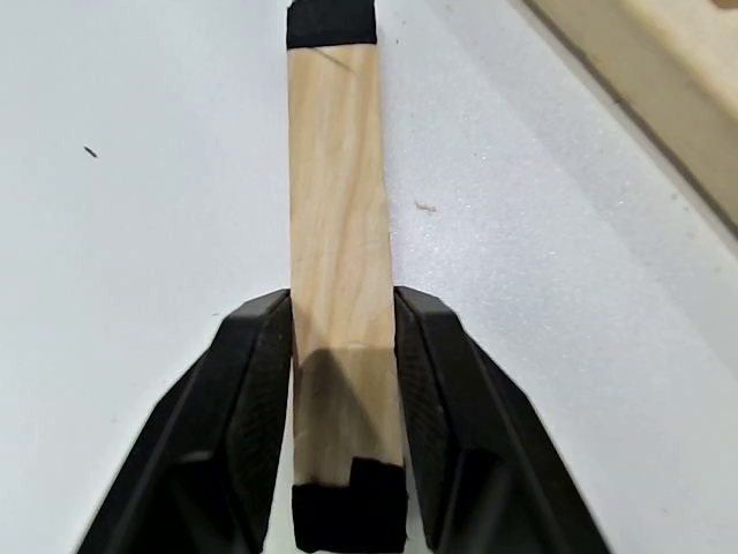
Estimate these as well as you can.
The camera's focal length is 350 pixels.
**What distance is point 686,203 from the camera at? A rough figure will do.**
The depth is 4 in.

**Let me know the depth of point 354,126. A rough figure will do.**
Point 354,126 sits about 4 in away.

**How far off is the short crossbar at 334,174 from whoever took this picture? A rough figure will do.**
I'd say 4 in.

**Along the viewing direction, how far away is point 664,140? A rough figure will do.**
About 4 in from the camera.

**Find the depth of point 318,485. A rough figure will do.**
Roughly 3 in from the viewpoint.

